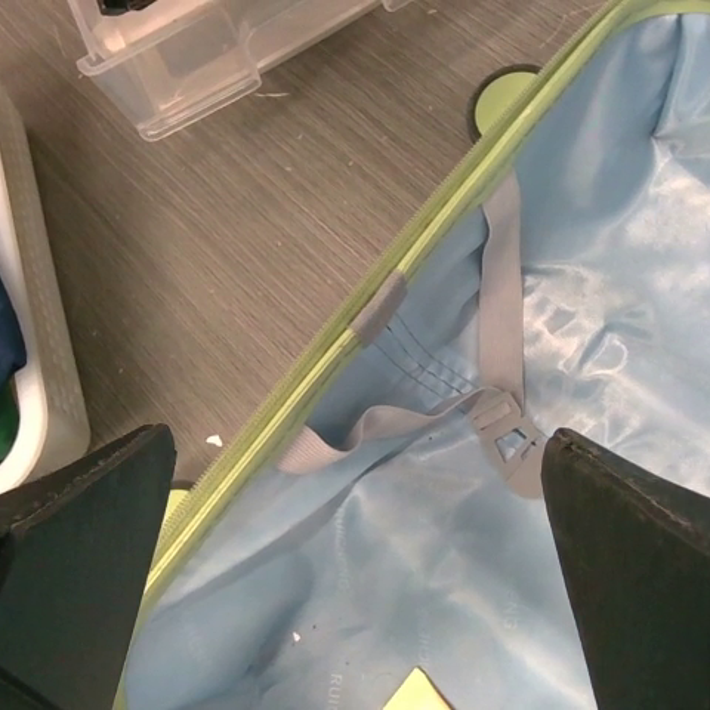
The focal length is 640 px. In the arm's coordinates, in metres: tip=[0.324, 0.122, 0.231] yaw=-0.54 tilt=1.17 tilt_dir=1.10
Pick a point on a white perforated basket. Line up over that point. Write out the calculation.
White perforated basket: pixel (52, 440)
Where the gripper would land: (419, 504)
Offset right in the picture ≈ -0.176 m
Offset up in the picture ≈ 0.031 m
Picture right, in the arm's axes = (cos(yaw), sin(yaw)) = (cos(-0.54), sin(-0.54)) = (0.858, -0.514)
Picture up, in the arm's axes = (-sin(yaw), cos(yaw)) = (0.514, 0.858)
Move = offset right * picture right + offset up * picture up = -0.176 * (0.858, -0.514) + 0.031 * (0.514, 0.858) = (-0.135, 0.117) m
New position = tip + move = (0.324, 0.122) + (-0.135, 0.117) = (0.189, 0.239) m
Distance to move = sqrt((-0.135)^2 + 0.117^2) = 0.179 m
Lined up before the move (within 0.02 m)? 0.179 >= 0.02, so no
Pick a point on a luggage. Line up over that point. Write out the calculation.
Luggage: pixel (684, 280)
Where the gripper would land: (419, 504)
Offset right in the picture ≈ 0.148 m
Offset up in the picture ≈ 0.118 m
Picture right, in the arm's axes = (cos(yaw), sin(yaw)) = (cos(-0.54), sin(-0.54)) = (0.858, -0.514)
Picture up, in the arm's axes = (-sin(yaw), cos(yaw)) = (0.514, 0.858)
Move = offset right * picture right + offset up * picture up = 0.148 * (0.858, -0.514) + 0.118 * (0.514, 0.858) = (0.188, 0.025) m
New position = tip + move = (0.324, 0.122) + (0.188, 0.025) = (0.512, 0.147) m
Distance to move = sqrt(0.188^2 + 0.025^2) = 0.190 m
Lined up before the move (within 0.02 m)? 0.190 >= 0.02, so no
